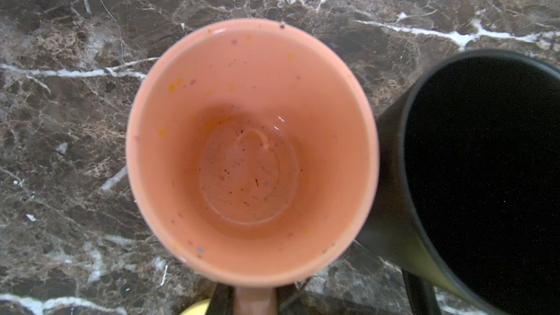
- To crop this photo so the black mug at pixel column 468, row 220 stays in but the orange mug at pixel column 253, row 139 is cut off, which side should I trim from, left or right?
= left
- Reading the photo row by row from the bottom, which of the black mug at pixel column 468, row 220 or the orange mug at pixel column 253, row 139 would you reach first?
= the black mug
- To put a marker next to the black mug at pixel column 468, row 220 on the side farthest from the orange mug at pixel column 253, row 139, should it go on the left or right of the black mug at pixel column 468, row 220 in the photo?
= right
